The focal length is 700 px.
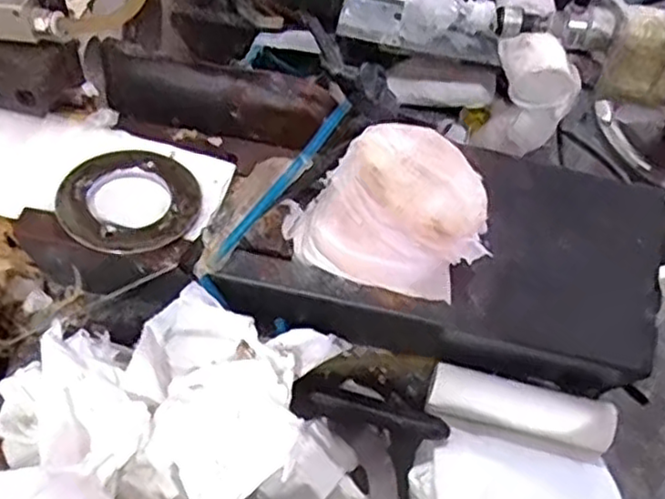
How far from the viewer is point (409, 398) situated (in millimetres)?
491

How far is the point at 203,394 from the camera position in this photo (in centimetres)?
36.4

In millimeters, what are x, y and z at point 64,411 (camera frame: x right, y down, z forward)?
(-141, 85, 369)

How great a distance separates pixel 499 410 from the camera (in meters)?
0.466

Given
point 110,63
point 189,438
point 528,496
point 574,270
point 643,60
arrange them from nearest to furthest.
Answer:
point 189,438 < point 528,496 < point 574,270 < point 110,63 < point 643,60

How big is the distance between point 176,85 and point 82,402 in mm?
238

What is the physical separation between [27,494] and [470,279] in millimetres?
270

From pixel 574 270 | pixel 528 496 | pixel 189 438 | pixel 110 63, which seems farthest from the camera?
pixel 110 63

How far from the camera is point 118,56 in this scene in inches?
19.48

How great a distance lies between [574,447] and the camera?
0.465 metres

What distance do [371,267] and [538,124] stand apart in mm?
301

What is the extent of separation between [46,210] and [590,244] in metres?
0.347

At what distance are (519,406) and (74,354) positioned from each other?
0.923 feet

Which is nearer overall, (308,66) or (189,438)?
(189,438)

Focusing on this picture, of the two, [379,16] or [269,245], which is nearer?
[269,245]

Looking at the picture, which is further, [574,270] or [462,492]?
[574,270]

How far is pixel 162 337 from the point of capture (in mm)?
430

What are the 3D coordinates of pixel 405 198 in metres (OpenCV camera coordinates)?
(0.040, -0.027, 0.379)

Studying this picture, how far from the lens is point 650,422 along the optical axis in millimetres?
1339

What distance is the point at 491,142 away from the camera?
0.698 meters

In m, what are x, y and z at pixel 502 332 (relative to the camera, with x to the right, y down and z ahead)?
(0.105, 0.052, 0.436)

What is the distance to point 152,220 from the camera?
1.455 feet

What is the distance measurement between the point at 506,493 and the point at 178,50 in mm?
539
